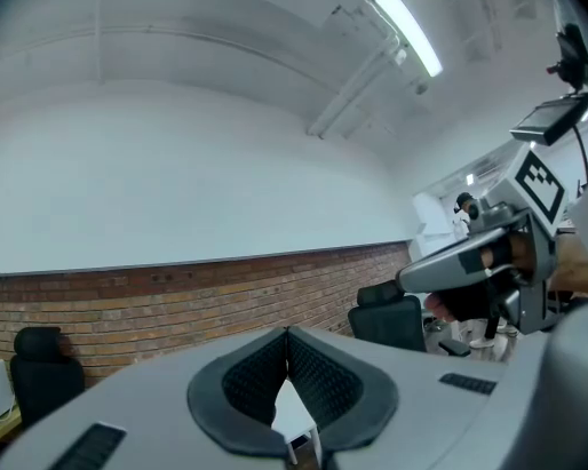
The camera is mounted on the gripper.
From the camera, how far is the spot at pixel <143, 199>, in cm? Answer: About 72 centimeters.
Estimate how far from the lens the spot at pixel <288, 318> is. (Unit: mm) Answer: Estimated at 1090 millimeters.
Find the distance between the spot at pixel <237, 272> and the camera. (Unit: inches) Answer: Roughly 40 inches.
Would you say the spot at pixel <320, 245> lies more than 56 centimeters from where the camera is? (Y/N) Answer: Y
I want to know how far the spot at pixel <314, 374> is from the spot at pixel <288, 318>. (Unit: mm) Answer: About 1129 millimeters.
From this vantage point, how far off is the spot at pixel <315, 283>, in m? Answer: It's roughly 1.32 meters from the lens.
